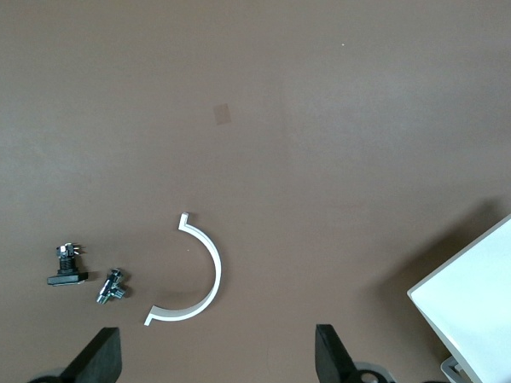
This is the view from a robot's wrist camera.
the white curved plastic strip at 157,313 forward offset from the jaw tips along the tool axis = 37 cm
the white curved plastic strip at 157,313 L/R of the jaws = left
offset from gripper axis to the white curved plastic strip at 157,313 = left 13 cm and down 14 cm
